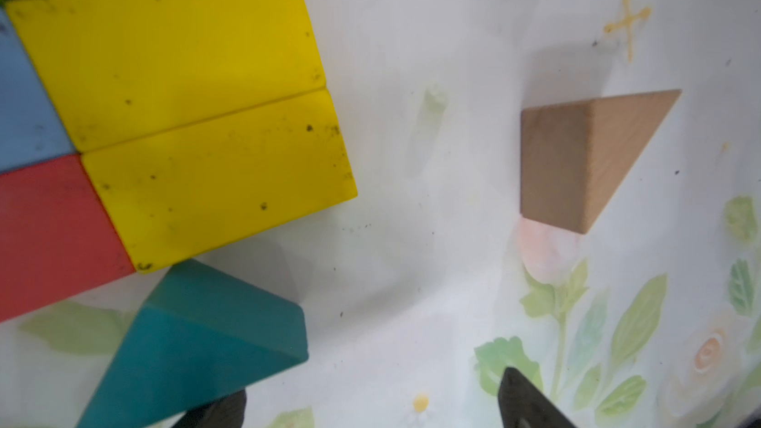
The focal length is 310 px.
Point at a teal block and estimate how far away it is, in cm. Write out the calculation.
Location: (216, 334)
Edges: (146, 301), (189, 409)
Span in pixels = √((189 - 146)² + (409 - 301)²) = 116 px
Physical span ≈ 2.7 cm
Distance from the camera = focal length × physical span / span in pixels = 310 × 2.7 / 116 = 7.2 cm
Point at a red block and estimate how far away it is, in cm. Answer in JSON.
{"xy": [34, 243], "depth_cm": 7.2}
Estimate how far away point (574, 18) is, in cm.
12.0
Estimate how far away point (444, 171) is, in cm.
11.6
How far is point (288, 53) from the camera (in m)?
0.080
